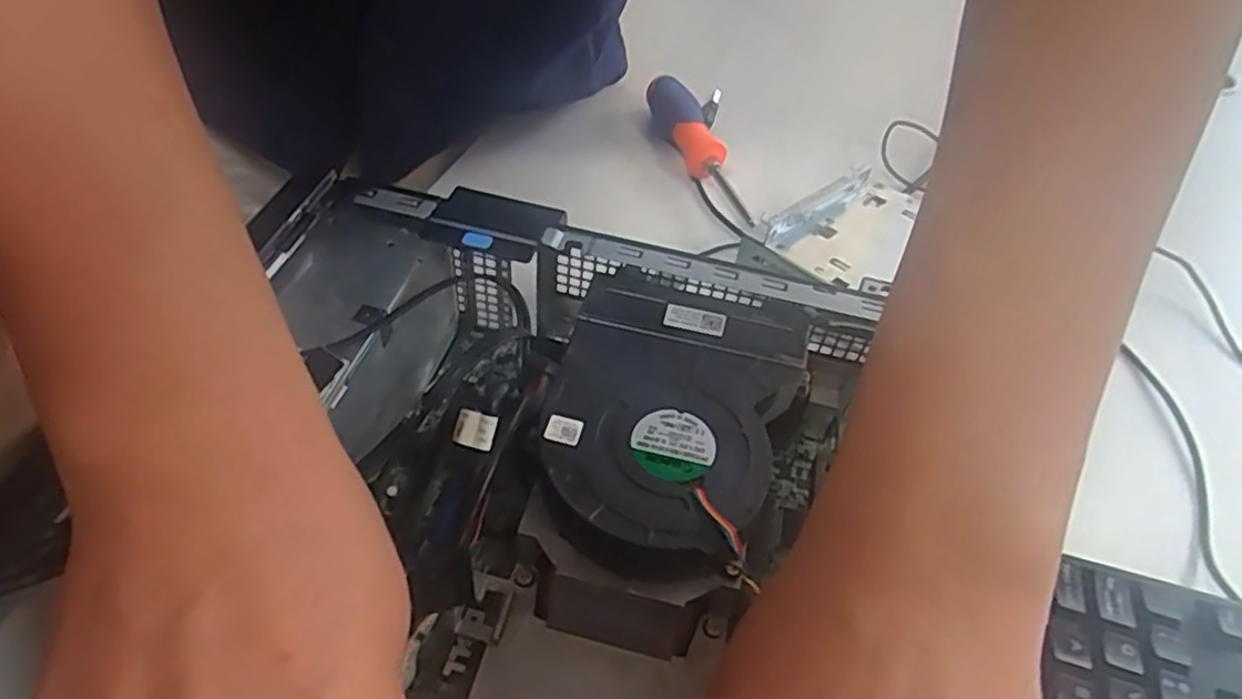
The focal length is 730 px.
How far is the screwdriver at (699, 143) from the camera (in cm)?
51.2
